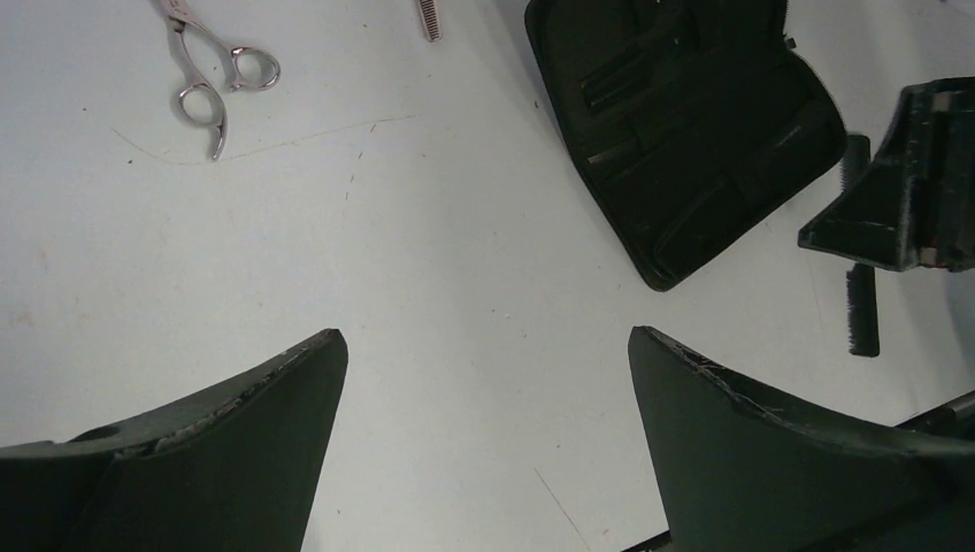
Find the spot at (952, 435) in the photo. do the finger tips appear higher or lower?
higher
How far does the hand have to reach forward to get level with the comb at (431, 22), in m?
0.251 m
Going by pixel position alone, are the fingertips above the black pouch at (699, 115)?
no
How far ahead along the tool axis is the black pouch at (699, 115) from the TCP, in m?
0.243 m
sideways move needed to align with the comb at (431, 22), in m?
left by 0.036 m
